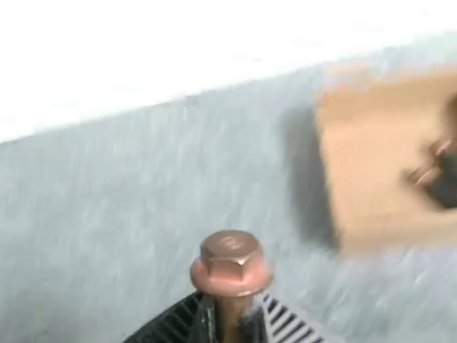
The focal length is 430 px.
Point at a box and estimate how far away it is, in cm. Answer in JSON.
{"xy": [376, 123], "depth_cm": 44.4}
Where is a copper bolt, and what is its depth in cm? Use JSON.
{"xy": [230, 272], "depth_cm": 11.5}
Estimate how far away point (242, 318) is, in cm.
12.2
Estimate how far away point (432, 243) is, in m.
0.372
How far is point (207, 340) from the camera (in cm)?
11.9
